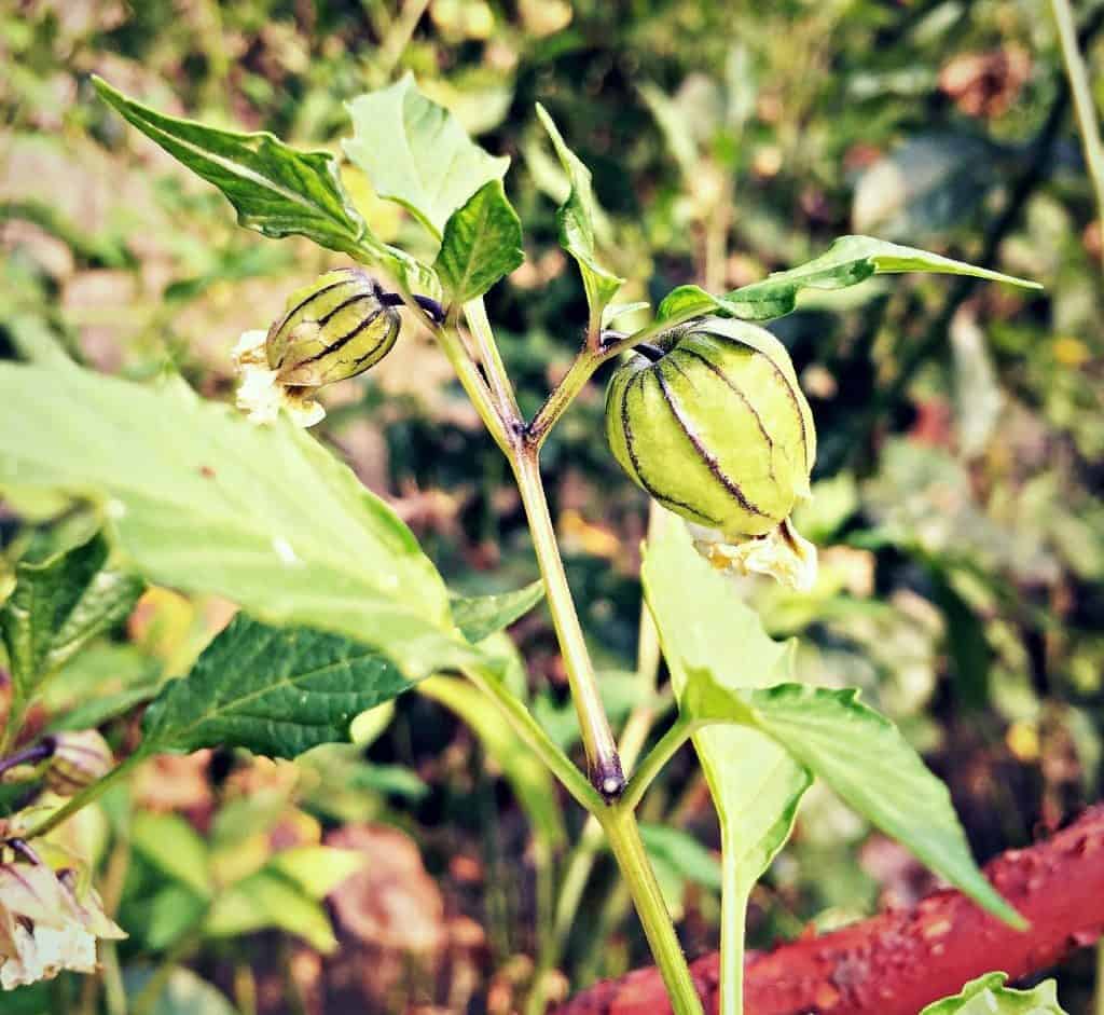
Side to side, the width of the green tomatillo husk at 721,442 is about 2.0 cm.
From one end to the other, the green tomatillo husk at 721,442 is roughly 3.0 cm.
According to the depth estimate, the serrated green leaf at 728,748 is 16.6 cm from the camera.
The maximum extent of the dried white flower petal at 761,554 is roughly 1.4 cm.
